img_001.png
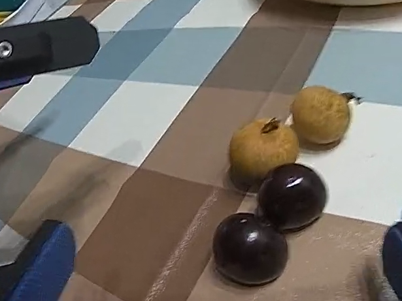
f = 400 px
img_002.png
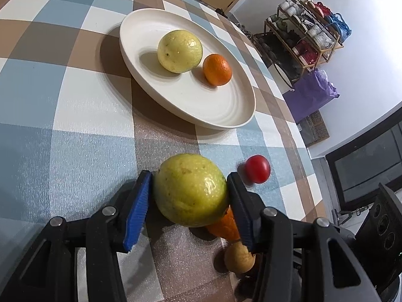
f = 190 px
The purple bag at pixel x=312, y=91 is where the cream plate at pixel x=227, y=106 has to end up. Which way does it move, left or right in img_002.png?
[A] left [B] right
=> B
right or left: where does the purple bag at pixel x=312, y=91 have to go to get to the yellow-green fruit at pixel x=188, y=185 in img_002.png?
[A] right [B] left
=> B
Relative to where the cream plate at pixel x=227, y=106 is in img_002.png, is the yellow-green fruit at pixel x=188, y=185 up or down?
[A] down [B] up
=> A
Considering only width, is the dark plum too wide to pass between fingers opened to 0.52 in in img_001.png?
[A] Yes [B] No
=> A
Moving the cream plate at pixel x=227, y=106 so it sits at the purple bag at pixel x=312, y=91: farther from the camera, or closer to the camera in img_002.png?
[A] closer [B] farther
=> B
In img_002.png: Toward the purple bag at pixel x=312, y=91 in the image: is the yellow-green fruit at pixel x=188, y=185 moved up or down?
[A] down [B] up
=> B
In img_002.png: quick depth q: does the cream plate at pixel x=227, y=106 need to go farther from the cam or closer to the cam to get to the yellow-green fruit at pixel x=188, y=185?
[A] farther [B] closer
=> B
